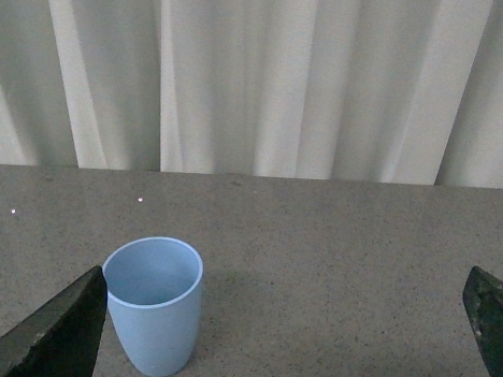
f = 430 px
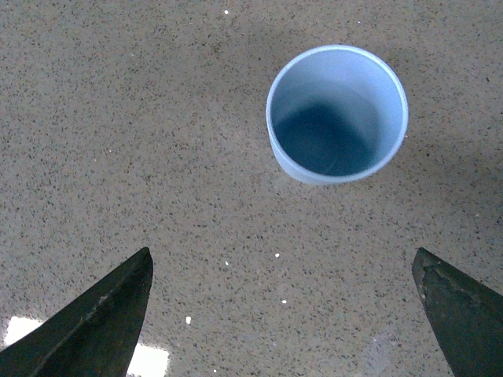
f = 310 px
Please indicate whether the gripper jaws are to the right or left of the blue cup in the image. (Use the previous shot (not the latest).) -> right
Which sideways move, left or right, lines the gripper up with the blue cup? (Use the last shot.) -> right
